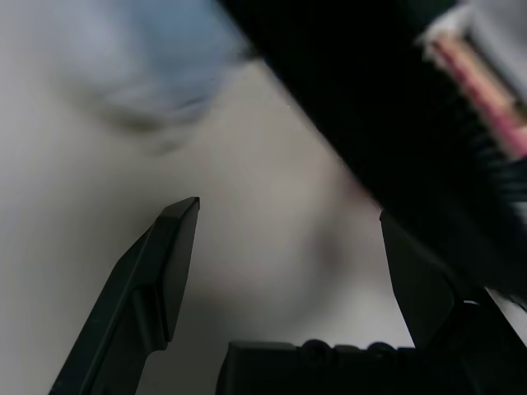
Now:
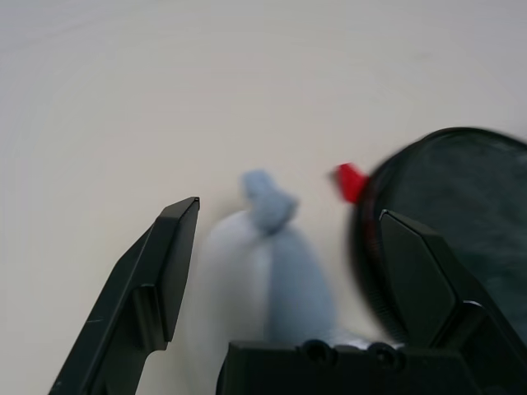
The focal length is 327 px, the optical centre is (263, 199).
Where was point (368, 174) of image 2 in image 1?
moved
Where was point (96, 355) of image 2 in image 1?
on the gripper
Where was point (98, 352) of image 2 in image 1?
on the gripper
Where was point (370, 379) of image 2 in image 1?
on the gripper
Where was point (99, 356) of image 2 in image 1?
on the gripper
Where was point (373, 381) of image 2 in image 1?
on the gripper
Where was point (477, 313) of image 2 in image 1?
on the gripper
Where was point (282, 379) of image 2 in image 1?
on the gripper
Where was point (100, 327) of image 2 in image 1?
on the gripper
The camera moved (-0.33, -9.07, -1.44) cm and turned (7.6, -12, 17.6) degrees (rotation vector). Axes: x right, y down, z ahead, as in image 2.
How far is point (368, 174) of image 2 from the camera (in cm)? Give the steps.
Same point in image 1: it moved, so can't triangulate
Depth by eye ~ 23.4 cm
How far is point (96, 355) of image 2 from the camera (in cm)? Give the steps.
Same point in image 1: it moves with the camera, so can't triangulate
Depth by eye ~ 6.2 cm
